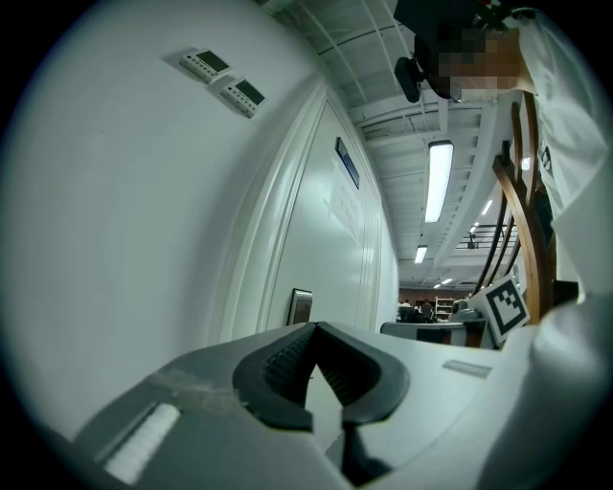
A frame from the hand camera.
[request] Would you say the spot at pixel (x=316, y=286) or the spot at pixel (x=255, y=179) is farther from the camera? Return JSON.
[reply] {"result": "spot at pixel (x=316, y=286)"}
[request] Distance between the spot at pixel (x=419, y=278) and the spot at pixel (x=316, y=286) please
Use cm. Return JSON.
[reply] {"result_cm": 472.9}
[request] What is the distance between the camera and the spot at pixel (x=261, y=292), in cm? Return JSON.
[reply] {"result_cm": 24.3}
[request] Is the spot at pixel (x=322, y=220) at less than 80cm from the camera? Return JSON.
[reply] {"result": true}
